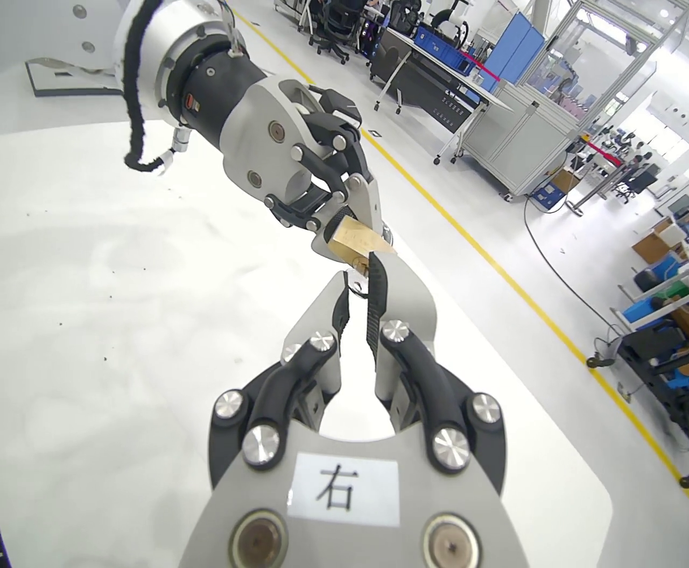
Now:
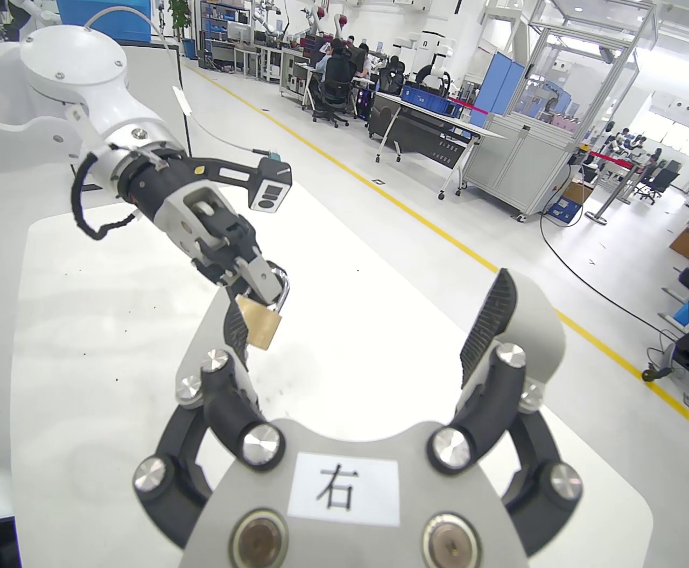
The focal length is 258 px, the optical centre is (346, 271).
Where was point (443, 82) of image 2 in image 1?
[460, 32]
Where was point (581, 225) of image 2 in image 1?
[559, 213]
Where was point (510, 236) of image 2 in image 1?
[494, 214]
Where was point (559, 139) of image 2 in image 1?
[564, 123]
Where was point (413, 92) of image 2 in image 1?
[428, 37]
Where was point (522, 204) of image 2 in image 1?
[513, 183]
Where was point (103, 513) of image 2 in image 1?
[106, 519]
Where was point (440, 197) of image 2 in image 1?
[435, 161]
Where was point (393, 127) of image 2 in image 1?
[399, 73]
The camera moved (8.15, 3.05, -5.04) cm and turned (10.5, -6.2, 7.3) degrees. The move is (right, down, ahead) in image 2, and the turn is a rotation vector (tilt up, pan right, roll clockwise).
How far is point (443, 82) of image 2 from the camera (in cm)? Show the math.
In image 1: (460, 32)
Lens distortion: too large to triangulate
Depth by eye ~ 369.6 cm
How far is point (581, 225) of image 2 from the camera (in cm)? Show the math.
In image 1: (559, 213)
Lens distortion: too large to triangulate
Depth by eye ~ 316.2 cm
